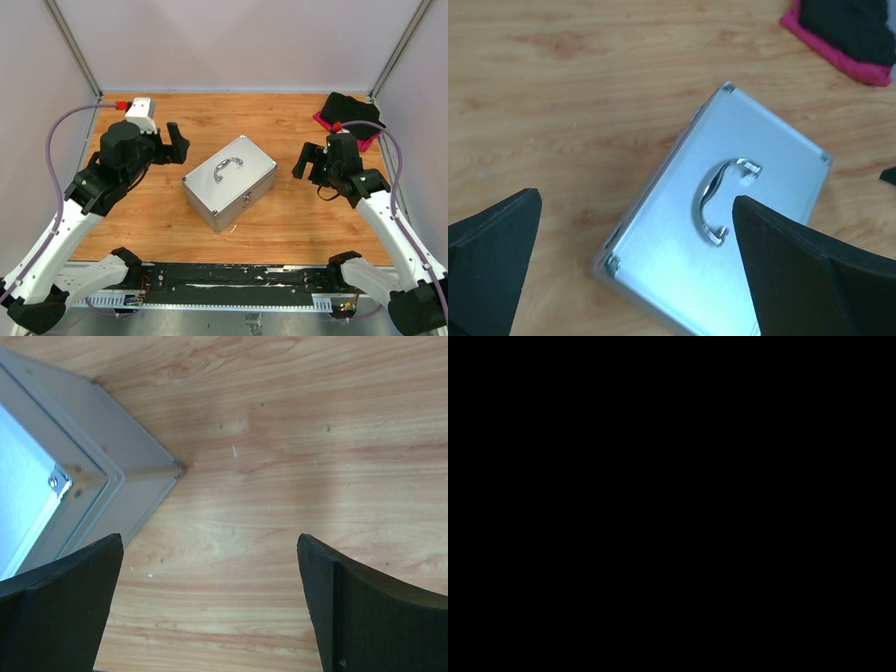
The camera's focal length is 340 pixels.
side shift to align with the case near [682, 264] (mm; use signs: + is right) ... 41
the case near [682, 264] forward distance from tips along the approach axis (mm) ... 41
